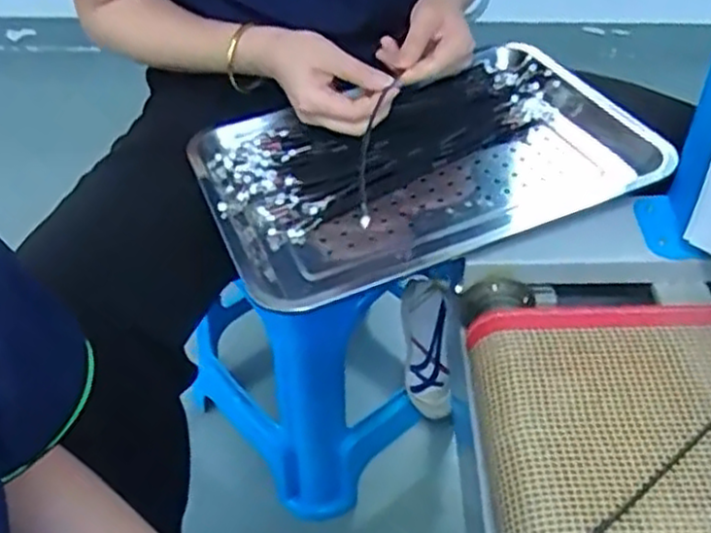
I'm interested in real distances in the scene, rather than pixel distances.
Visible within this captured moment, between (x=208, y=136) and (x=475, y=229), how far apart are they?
0.298 m

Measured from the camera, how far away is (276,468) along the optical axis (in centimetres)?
107.5

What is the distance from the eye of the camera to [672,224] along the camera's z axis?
63.5cm

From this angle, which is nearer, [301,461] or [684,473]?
[684,473]

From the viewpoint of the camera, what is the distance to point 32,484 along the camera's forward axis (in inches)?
16.42

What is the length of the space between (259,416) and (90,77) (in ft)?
5.196

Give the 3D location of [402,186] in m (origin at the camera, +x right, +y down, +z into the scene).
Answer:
(0.044, -0.076, 0.701)

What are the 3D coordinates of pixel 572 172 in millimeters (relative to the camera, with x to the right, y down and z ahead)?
(202, -87, 691)

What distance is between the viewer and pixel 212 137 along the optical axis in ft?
2.500

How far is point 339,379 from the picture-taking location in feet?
3.391

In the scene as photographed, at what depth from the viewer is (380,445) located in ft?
3.587

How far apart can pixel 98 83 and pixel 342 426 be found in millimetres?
1643

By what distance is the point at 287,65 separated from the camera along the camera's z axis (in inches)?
27.21

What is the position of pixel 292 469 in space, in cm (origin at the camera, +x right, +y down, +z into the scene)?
(-9.1, 29.3, 107.4)

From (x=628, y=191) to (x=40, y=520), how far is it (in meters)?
0.508

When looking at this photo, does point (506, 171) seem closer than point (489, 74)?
Yes

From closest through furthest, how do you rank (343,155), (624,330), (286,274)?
(624,330), (286,274), (343,155)

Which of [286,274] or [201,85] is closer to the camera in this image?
[286,274]

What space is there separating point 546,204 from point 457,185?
82mm

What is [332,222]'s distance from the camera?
2.271 feet

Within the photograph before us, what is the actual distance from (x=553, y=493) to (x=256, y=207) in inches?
14.38

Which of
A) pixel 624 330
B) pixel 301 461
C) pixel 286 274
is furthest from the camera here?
pixel 301 461

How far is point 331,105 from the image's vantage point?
2.201 feet
